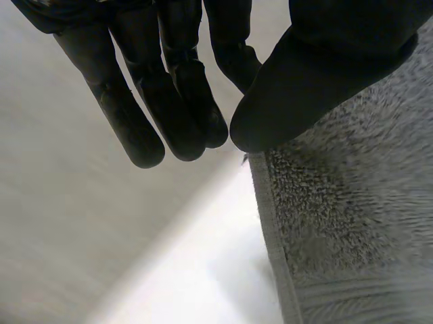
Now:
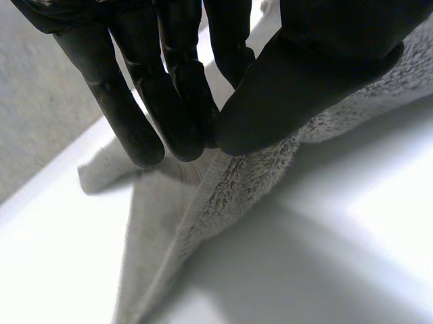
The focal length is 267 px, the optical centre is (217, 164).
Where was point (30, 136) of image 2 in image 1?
[131, 235]
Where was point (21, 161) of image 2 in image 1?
[123, 262]
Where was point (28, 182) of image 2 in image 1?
[130, 284]
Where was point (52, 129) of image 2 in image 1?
[150, 226]
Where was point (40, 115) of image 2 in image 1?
[140, 212]
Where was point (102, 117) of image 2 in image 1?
[196, 206]
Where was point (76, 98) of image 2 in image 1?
[172, 190]
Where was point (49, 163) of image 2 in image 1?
[149, 262]
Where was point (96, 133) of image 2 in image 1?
[194, 228]
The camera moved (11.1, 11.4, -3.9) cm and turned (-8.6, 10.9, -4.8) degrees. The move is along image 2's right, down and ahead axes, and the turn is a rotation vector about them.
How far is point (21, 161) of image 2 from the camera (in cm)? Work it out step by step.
In image 1: (123, 262)
Lens distortion: small
Corrected for the turn = (123, 262) rotated by (8.6, -10.9, 4.8) degrees = (60, 215)
Shift in y = 215 − 161 = 54 px
Pixels from centre = 215 − 164 = 51 px
Depth = (focal length × move down − pixels from centre × move ahead) / shift = (267 × 11.4 − 51 × (-3.9)) / 54 = (3043.8 − (-198.9)) / 54 = 3242.7 / 54 = 60.0 cm
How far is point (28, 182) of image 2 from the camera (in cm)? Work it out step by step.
In image 1: (130, 284)
Lens distortion: small
Corrected for the turn = (130, 284) rotated by (8.6, -10.9, 4.8) degrees = (67, 237)
Shift in y = 237 − 182 = 55 px
Pixels from centre = 237 − 164 = 73 px
Depth = (focal length × move down − pixels from centre × move ahead) / shift = (267 × 11.4 − 73 × (-3.9)) / 55 = (3043.8 − (-284.7)) / 55 = 3328.5 / 55 = 60.5 cm
